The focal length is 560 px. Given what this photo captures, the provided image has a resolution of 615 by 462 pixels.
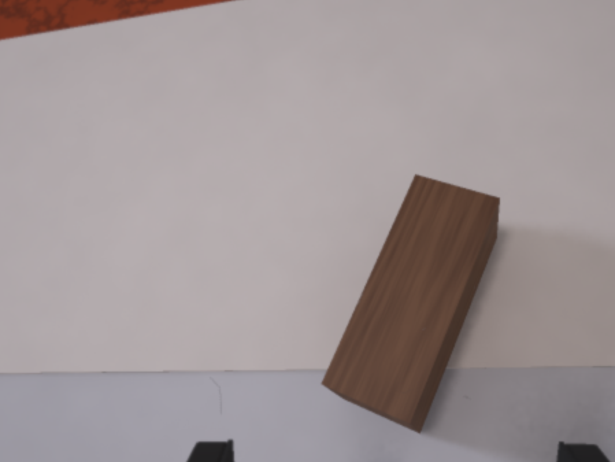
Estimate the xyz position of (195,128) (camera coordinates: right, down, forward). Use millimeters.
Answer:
(-62, -57, 318)

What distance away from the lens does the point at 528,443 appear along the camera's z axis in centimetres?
20.9

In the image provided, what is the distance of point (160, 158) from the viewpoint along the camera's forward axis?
31.6 cm

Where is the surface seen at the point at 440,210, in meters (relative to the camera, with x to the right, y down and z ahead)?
(0.051, -0.008, 0.216)

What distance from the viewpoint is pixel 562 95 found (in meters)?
0.265

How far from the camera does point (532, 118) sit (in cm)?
26.4

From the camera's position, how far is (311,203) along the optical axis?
0.278 m

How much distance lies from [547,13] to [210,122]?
0.607 feet

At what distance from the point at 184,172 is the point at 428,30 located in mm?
150

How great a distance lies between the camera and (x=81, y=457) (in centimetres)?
25.7

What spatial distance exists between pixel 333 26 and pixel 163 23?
0.111 metres

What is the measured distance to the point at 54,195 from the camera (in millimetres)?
326

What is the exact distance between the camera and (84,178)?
32.5 cm

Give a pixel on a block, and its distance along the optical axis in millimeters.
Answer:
(415, 302), 203 millimeters
